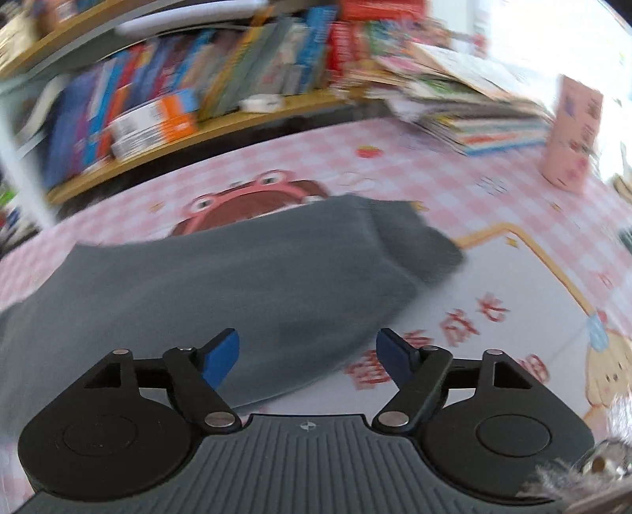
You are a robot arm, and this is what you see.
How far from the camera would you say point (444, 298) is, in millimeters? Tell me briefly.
Measured from the camera, point (444, 298) is 210 mm away.
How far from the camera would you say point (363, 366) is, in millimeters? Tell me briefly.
From where the picture was taken, point (363, 366) is about 184 mm away.
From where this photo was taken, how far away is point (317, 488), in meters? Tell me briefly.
Measured from the camera, point (317, 488) is 0.038 m away.
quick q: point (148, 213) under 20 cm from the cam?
No.
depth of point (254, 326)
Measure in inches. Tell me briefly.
From where the picture was taken, point (254, 326) is about 7.8 in away.
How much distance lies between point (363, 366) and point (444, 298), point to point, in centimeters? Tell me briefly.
The real-world distance between point (363, 366) and point (444, 298) is approximately 8.5 cm.
